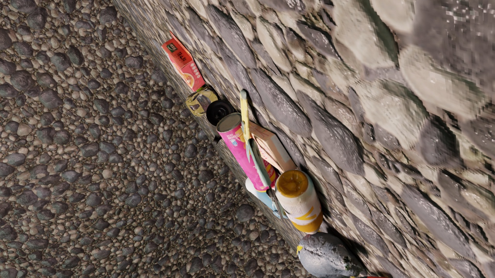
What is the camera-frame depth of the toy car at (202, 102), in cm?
99.5
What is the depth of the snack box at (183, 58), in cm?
95.7
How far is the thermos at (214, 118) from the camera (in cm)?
96.4
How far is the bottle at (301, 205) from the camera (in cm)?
67.3
